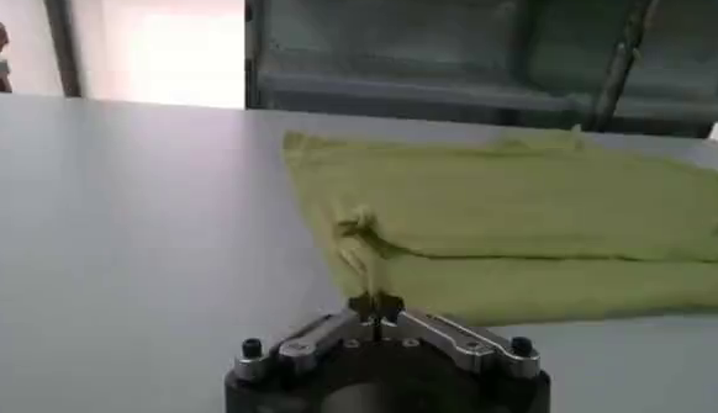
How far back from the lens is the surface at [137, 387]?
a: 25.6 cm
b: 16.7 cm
b
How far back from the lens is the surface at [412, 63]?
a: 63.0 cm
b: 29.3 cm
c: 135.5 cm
c
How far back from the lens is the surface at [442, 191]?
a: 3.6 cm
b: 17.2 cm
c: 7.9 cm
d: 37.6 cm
d
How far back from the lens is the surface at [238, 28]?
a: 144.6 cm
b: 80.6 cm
a
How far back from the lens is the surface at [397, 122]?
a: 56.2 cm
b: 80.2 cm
a
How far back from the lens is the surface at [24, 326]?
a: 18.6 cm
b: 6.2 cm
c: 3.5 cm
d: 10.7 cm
a
